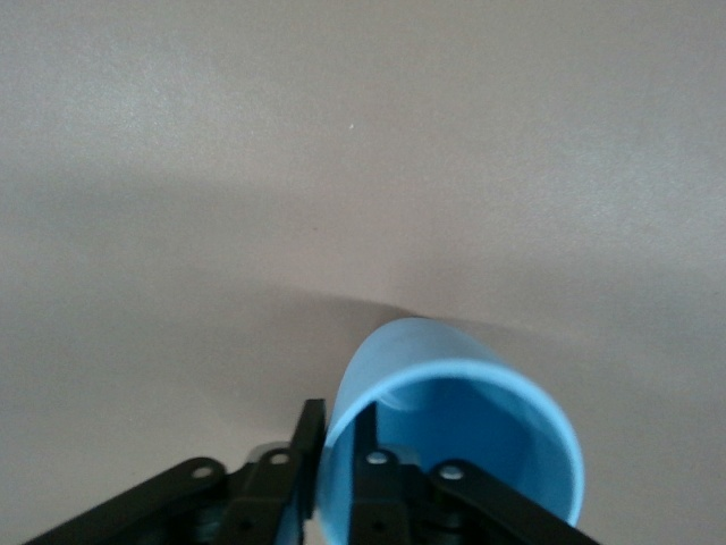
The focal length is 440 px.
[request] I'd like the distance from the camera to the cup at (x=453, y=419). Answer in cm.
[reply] 20.9 cm
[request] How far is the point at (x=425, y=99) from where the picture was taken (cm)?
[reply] 20.2 cm
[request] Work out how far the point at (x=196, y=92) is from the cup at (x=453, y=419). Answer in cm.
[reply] 19.7 cm
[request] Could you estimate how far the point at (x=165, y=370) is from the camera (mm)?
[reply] 232 mm
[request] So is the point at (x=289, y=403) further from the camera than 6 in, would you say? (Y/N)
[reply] Y
